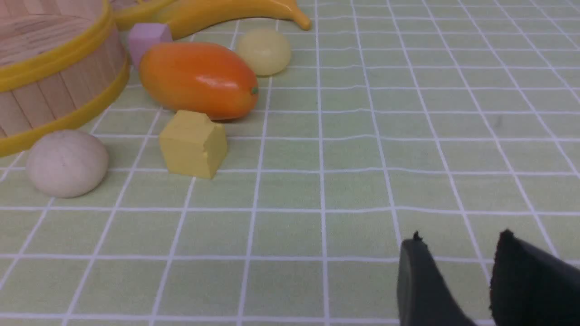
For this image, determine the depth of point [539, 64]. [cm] 42.5
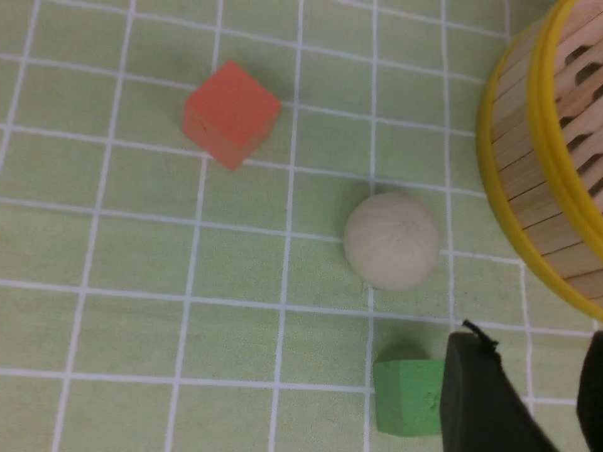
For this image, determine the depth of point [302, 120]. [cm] 32.7
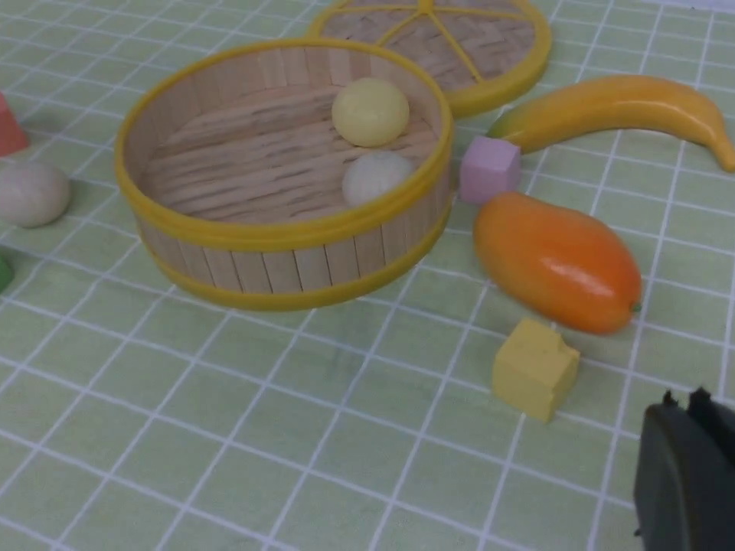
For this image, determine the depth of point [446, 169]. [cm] 45.1
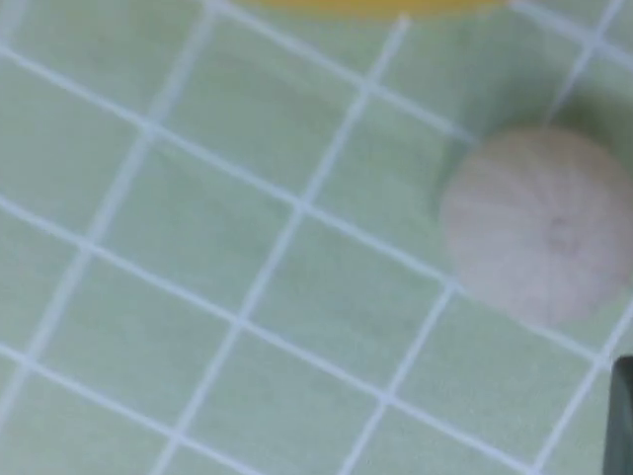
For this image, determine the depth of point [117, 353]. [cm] 26.4
